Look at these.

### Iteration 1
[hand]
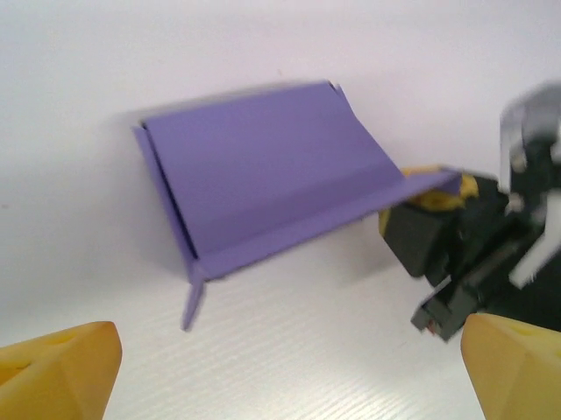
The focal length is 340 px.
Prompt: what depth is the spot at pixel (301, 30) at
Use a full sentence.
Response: Measured from the camera, the spot at pixel (301, 30) is 0.324 m away.

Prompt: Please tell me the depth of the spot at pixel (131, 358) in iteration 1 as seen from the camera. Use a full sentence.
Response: The z-distance from the camera to the spot at pixel (131, 358) in iteration 1 is 0.207 m.


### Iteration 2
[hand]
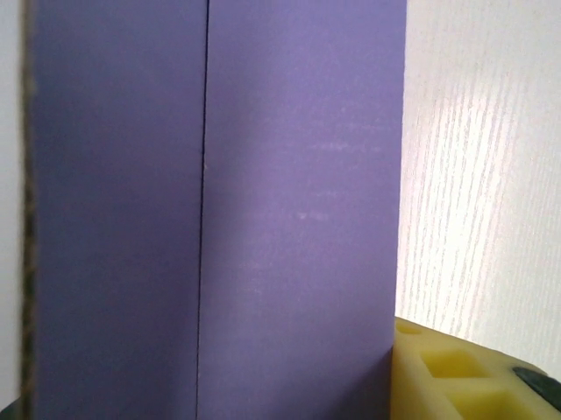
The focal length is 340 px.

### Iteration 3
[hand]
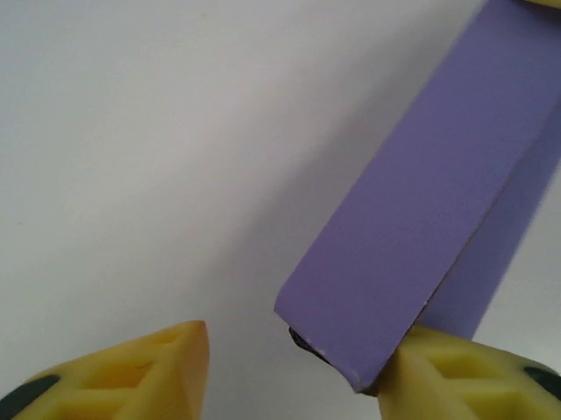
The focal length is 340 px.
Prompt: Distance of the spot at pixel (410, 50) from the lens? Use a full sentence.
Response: The spot at pixel (410, 50) is at a depth of 0.252 m.


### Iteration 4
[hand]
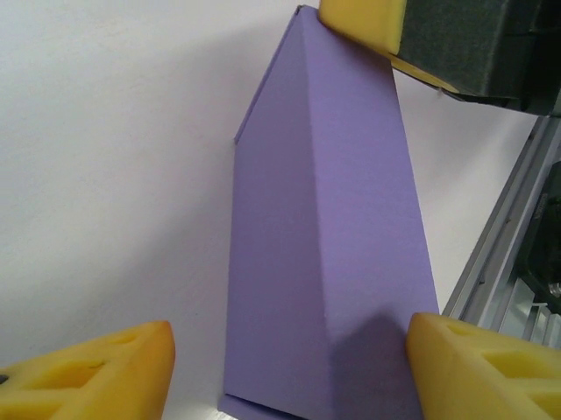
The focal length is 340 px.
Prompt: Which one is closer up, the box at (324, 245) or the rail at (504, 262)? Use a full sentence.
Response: Measured from the camera, the closer of the box at (324, 245) and the rail at (504, 262) is the box.

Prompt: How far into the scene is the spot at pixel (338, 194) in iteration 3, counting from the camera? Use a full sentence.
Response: Measured from the camera, the spot at pixel (338, 194) in iteration 3 is 0.218 m away.

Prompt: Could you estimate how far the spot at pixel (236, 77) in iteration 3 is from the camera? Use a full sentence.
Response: The image puts the spot at pixel (236, 77) in iteration 3 at a depth of 0.265 m.

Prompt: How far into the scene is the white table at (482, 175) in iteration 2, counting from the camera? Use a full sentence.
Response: From where the picture was taken, the white table at (482, 175) in iteration 2 is about 0.184 m away.

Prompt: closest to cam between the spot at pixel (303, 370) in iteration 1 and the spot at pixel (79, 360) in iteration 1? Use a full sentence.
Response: Comparing the spot at pixel (303, 370) in iteration 1 and the spot at pixel (79, 360) in iteration 1, the smaller distance from the camera belongs to the spot at pixel (79, 360) in iteration 1.

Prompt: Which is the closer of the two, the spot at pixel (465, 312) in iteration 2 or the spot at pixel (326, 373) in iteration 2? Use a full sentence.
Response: Depth-wise, of the spot at pixel (465, 312) in iteration 2 and the spot at pixel (326, 373) in iteration 2, the nearer is the spot at pixel (326, 373) in iteration 2.

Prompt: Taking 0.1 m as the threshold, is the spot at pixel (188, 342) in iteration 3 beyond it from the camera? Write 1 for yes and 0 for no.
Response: 0

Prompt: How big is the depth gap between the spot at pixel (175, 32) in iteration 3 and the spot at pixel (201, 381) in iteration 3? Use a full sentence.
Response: The spot at pixel (175, 32) in iteration 3 sits deeper in the scene than the spot at pixel (201, 381) in iteration 3, by 0.204 m.

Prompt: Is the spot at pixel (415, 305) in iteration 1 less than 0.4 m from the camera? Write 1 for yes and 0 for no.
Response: 1

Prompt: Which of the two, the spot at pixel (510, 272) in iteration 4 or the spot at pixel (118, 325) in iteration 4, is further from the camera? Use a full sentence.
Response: Between the spot at pixel (510, 272) in iteration 4 and the spot at pixel (118, 325) in iteration 4, the greater distance from the camera belongs to the spot at pixel (510, 272) in iteration 4.

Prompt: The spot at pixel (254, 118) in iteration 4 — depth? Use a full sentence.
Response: The distance from the camera to the spot at pixel (254, 118) in iteration 4 is 0.189 m.

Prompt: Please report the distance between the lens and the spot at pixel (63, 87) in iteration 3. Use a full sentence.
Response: Seen from the camera, the spot at pixel (63, 87) in iteration 3 lies at a depth of 0.288 m.

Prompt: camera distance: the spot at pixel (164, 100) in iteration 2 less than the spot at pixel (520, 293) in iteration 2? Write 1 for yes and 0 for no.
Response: 1

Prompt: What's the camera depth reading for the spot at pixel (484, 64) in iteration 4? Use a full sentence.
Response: The z-distance from the camera to the spot at pixel (484, 64) in iteration 4 is 0.115 m.

